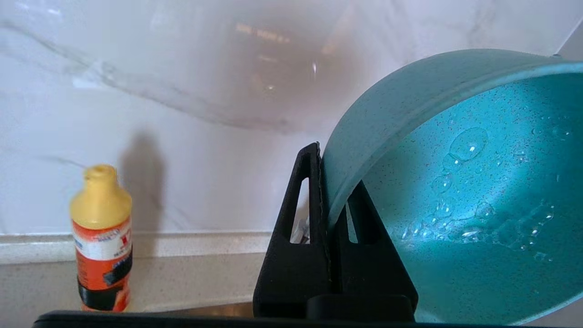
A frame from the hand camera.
Checking the surface at [200, 50] against the surface at [521, 104], the farther from the camera turns out to be the surface at [200, 50].
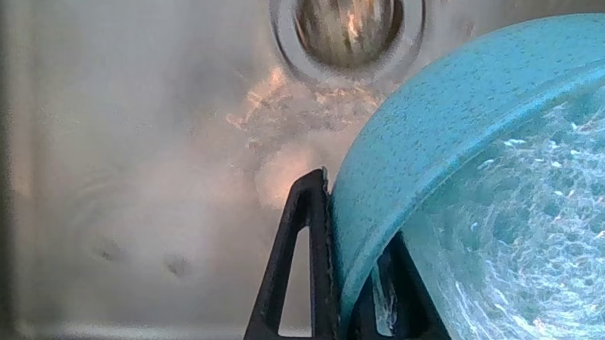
Checking the surface at [441, 259] against the surface at [132, 337], the farther from the camera turns out to be the surface at [132, 337].
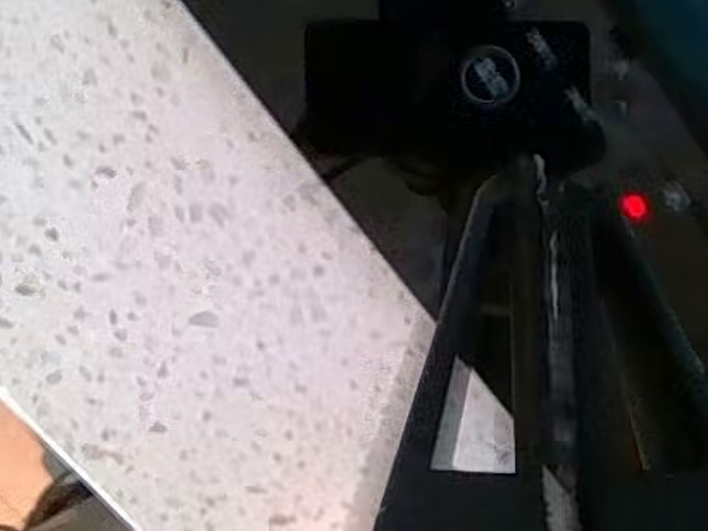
Checking the surface at [659, 95] against the surface at [286, 509], the farther from the camera turns out to be the surface at [286, 509].
